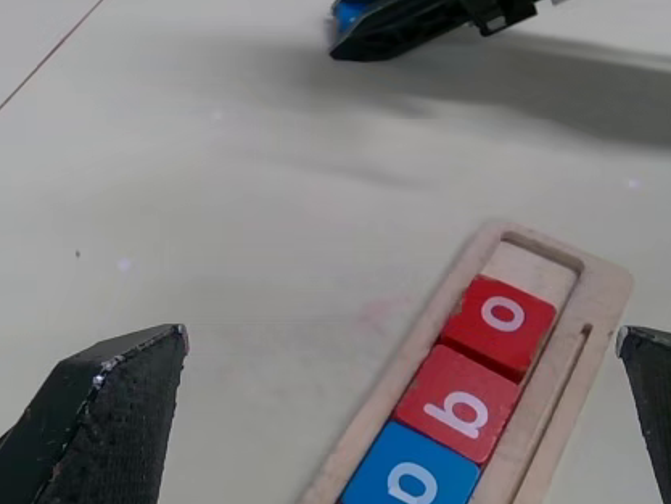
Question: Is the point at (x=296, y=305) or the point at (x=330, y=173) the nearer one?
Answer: The point at (x=296, y=305)

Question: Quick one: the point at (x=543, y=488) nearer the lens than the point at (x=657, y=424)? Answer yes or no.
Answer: No

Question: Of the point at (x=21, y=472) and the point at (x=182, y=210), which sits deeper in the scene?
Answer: The point at (x=182, y=210)

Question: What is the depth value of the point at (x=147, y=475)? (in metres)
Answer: Approximately 0.084 m

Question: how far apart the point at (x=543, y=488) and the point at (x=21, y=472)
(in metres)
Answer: Approximately 0.159 m

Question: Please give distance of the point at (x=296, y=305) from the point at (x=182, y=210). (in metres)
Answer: Approximately 0.066 m

